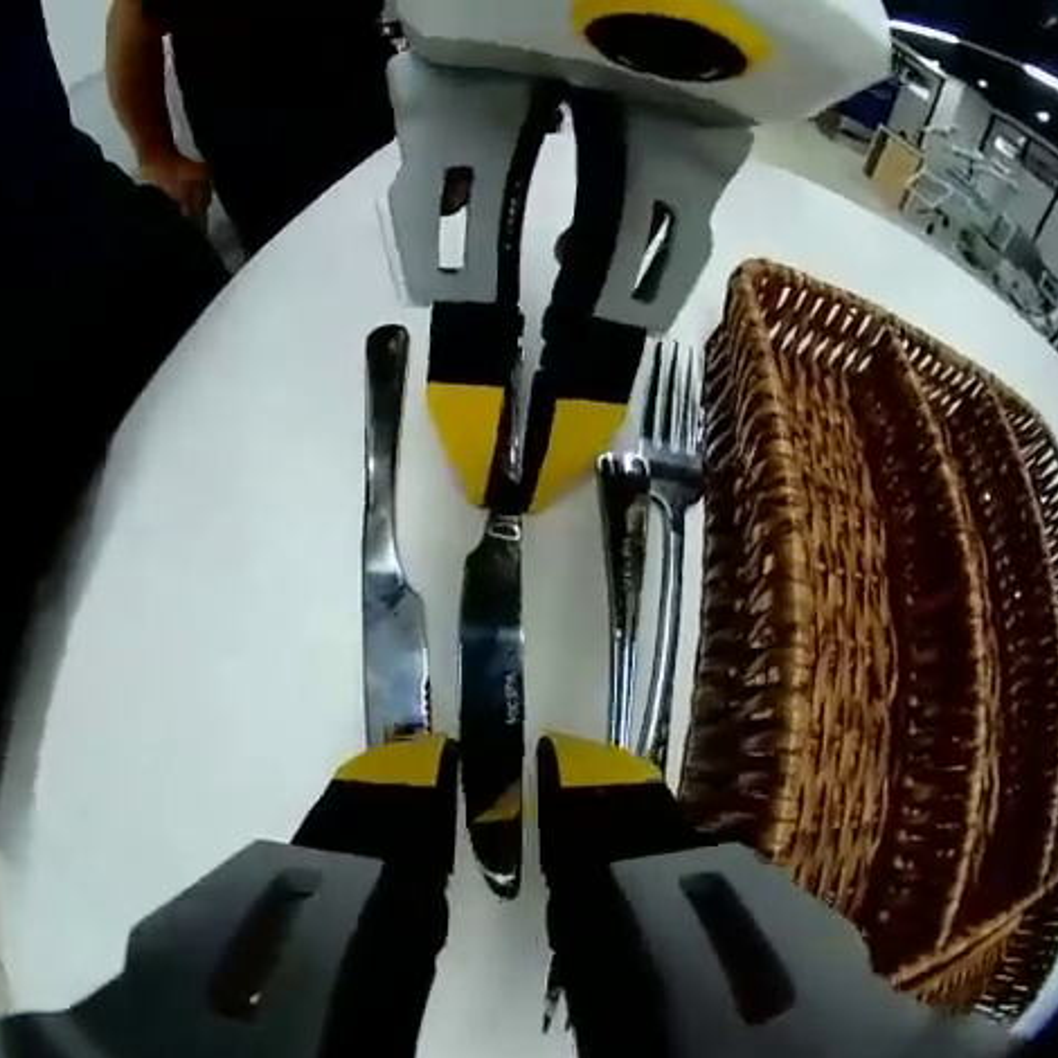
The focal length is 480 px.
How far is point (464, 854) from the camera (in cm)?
10.7
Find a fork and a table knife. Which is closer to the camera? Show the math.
Fork: at (674, 428), depth ≈ 16.9 cm
Table knife: at (494, 642), depth ≈ 13.4 cm
Depths: 13.4 < 16.9
Closer: table knife
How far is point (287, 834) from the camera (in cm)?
10.8
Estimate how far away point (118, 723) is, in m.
0.118
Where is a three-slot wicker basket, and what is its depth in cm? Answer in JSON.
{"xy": [854, 680], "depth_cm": 12.0}
